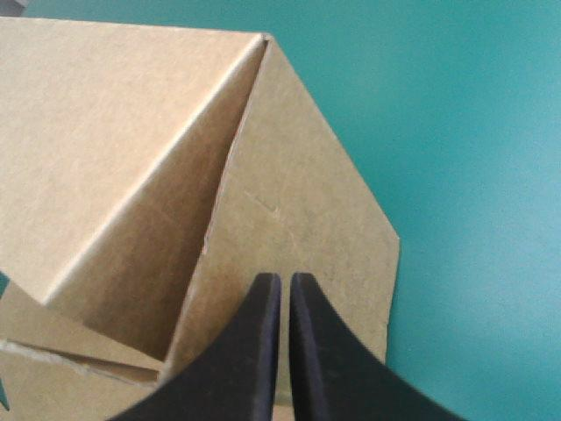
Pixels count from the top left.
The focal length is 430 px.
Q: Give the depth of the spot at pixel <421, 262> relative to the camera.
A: Estimated at 25.7 cm.
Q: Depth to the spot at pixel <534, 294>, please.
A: About 22.6 cm from the camera.
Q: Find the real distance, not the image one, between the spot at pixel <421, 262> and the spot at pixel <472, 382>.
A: I get 6.7 cm.
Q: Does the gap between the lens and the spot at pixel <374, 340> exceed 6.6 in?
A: Yes.
